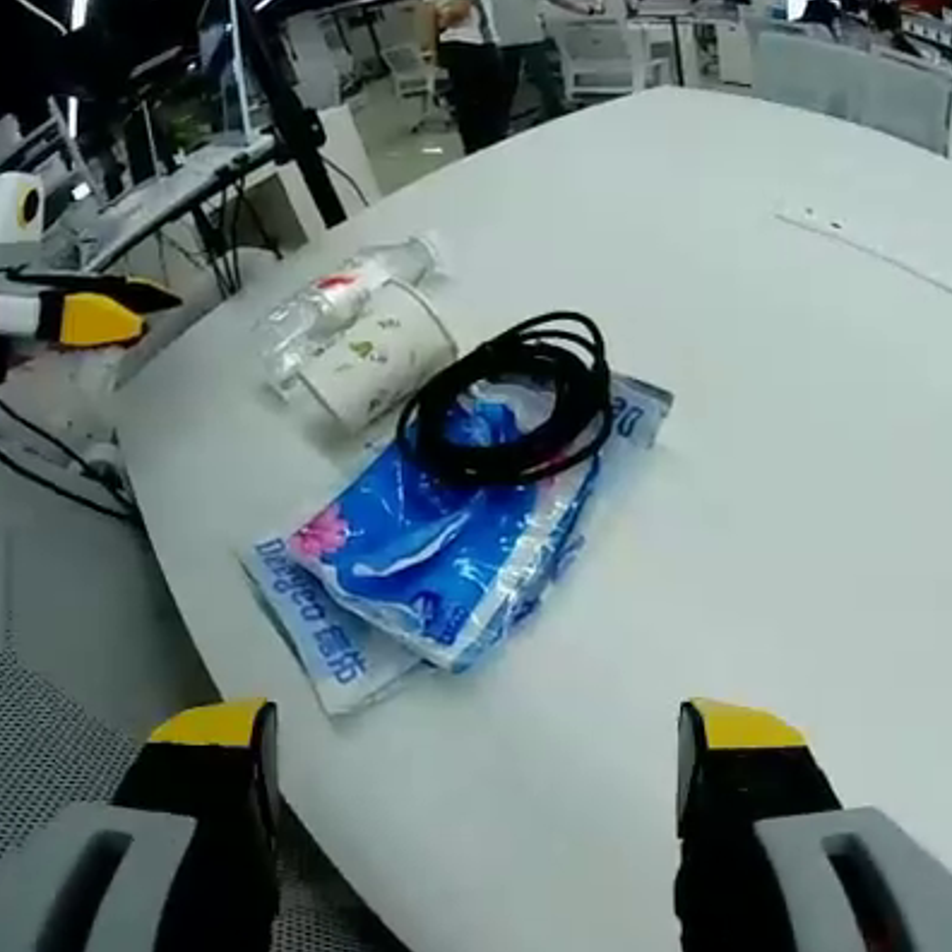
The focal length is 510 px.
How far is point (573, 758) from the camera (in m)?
0.169
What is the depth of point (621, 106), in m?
0.695
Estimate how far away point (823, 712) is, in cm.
14.8
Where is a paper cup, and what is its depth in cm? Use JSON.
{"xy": [400, 340], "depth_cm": 28.0}
